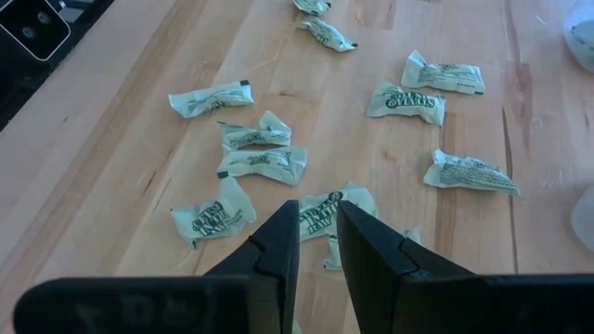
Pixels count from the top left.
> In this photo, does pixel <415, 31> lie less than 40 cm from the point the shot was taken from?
yes
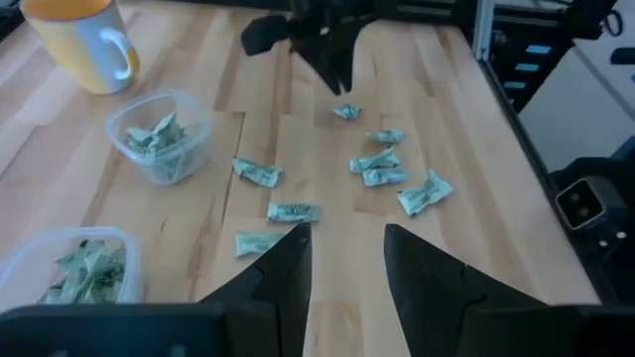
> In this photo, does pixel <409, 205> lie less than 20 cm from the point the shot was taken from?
no
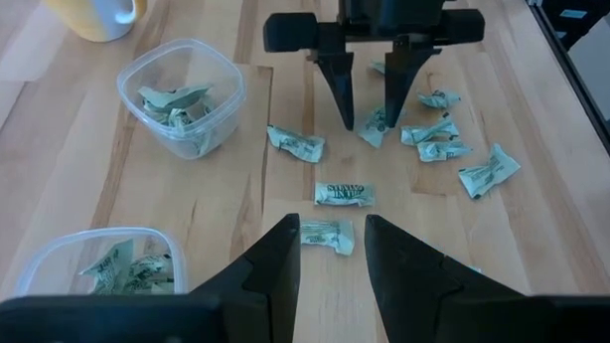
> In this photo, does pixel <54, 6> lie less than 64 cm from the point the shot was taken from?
yes
